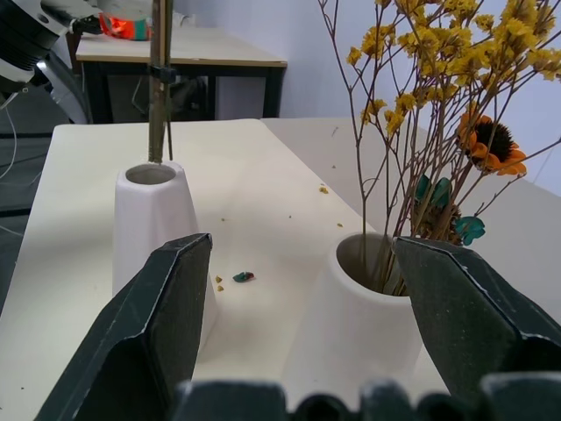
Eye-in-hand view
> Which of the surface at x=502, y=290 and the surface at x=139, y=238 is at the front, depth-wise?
the surface at x=502, y=290
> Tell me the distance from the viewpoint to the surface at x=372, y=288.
205 millimetres
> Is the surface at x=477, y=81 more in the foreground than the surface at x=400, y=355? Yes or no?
yes
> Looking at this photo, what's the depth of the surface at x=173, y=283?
69 millimetres
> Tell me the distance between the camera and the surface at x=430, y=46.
153 millimetres
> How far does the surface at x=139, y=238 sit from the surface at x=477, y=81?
196 millimetres
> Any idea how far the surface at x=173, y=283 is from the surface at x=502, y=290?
64 millimetres
